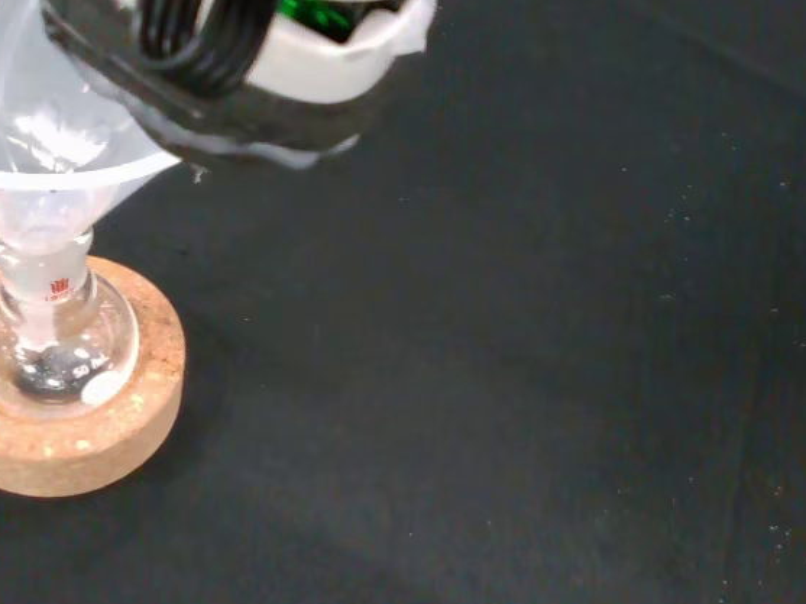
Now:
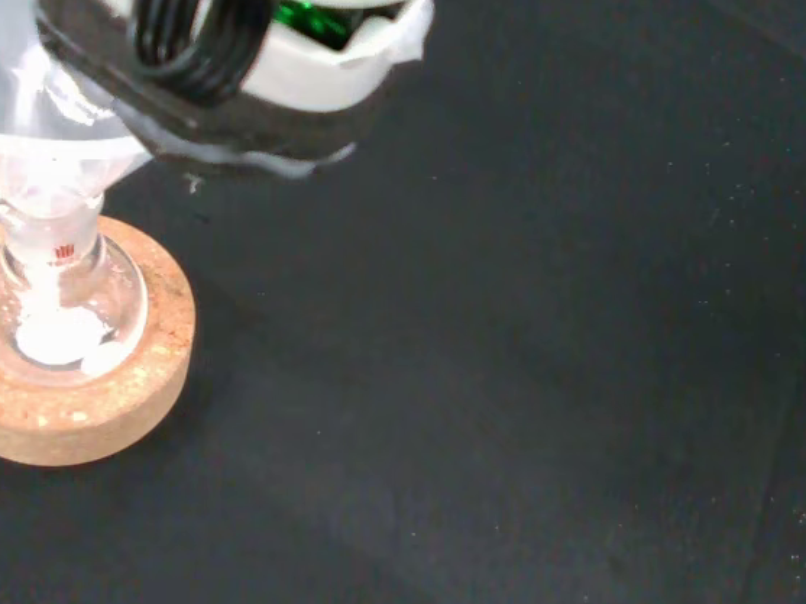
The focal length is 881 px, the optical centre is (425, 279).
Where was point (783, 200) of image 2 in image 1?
[734, 196]
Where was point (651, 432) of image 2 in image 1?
[628, 421]
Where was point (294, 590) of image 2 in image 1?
[300, 596]
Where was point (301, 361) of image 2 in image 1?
[289, 380]
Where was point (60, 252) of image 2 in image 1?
[55, 287]
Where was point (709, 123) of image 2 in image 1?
[658, 129]
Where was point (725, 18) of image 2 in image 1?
[665, 29]
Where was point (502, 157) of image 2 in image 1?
[465, 174]
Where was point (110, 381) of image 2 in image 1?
[110, 409]
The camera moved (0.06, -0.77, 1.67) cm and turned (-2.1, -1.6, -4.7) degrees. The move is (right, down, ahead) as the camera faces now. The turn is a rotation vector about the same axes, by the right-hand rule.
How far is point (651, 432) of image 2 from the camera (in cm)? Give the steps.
In image 1: (628, 421)
Lens distortion: small
Without the rotation = (628, 421) rotated by (2.1, 1.6, 4.7) degrees = (642, 406)
Disparity in y = 406 - 432 = -26 px
Pixels from centre = 406 - 279 = 127 px
Depth = (focal length · move down - pixels from centre · move ahead) / disparity = (881 · (-0.77) - 127 · 1.67) / (-26) = (-678.37 - 212.09) / (-26) = -890.46 / (-26) = 34.2 cm
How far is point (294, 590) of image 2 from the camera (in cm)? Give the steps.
In image 1: (300, 596)
Lens distortion: small
Without the rotation = (300, 596) rotated by (2.1, 1.6, 4.7) degrees = (303, 549)
Disparity in y = 549 - 590 = -41 px
Pixels from centre = 549 - 279 = 270 px
Depth = (focal length · move down - pixels from centre · move ahead) / disparity = (881 · (-0.77) - 270 · 1.67) / (-41) = (-678.37 - 450.9) / (-41) = -1129.27 / (-41) = 27.5 cm
